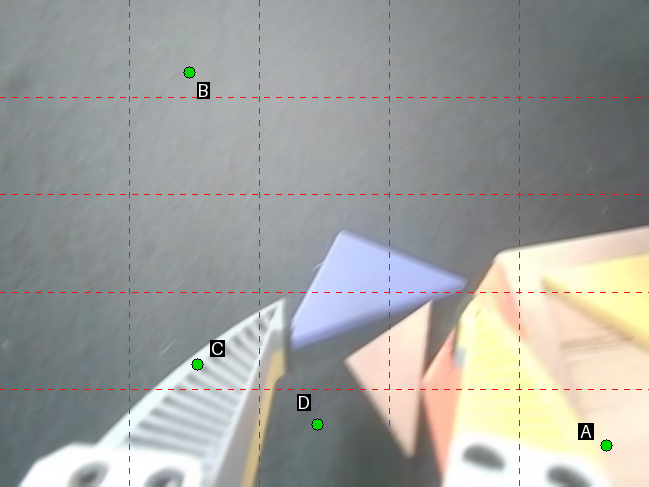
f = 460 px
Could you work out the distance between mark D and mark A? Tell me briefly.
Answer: The actual distance between mark D and mark A is close to 90 mm.
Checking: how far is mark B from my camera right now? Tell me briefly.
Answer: Along the camera's viewing axis, mark B is 229 mm out.
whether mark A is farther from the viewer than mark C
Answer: yes
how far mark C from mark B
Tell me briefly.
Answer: Mark C and mark B are 176 mm apart.
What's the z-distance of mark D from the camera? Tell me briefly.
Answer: Along the camera's viewing axis, mark D is 156 mm out.
